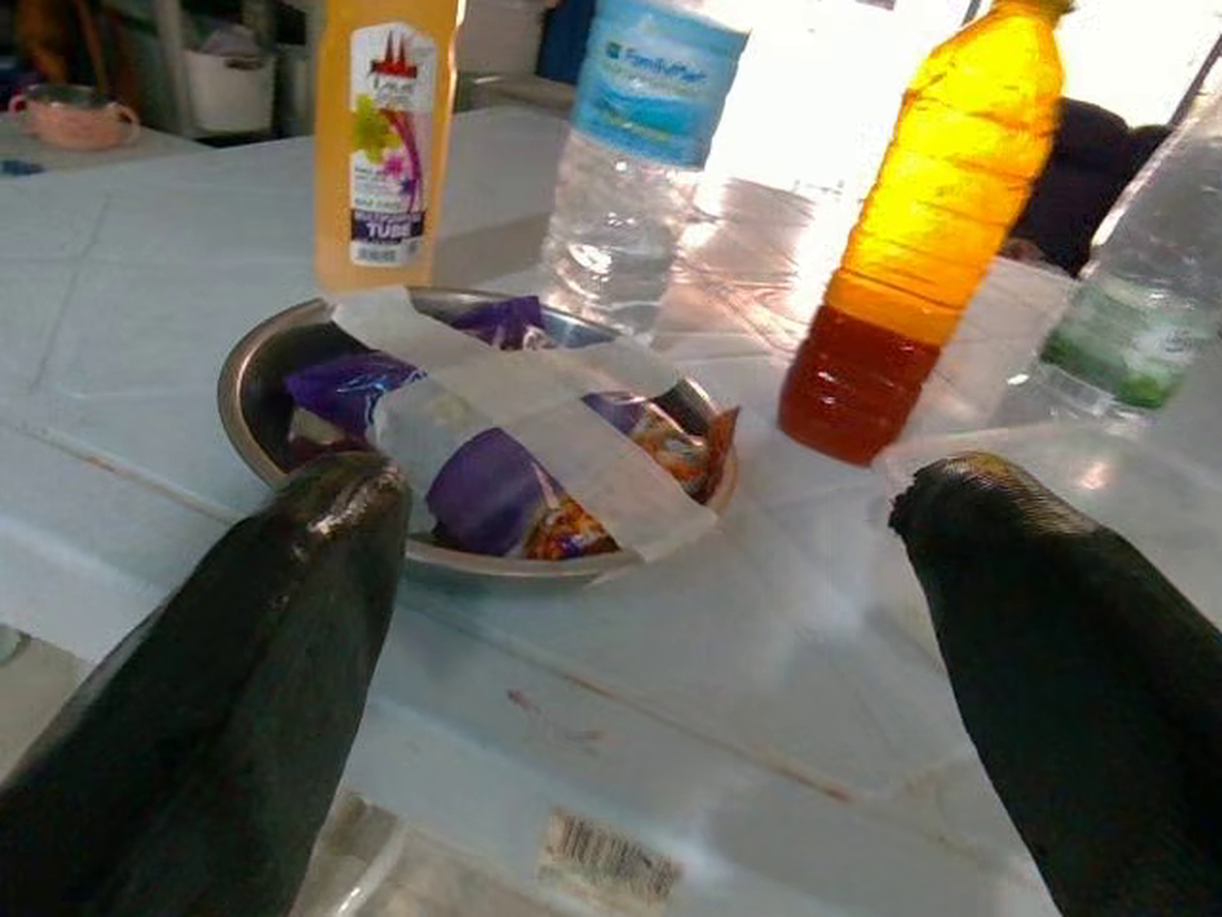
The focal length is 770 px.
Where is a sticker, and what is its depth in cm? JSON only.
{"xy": [392, 81], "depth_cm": 27.7}
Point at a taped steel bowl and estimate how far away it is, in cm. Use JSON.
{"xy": [294, 339], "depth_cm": 24.8}
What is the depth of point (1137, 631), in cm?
6.4
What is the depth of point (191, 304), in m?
0.308
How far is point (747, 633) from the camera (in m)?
0.218
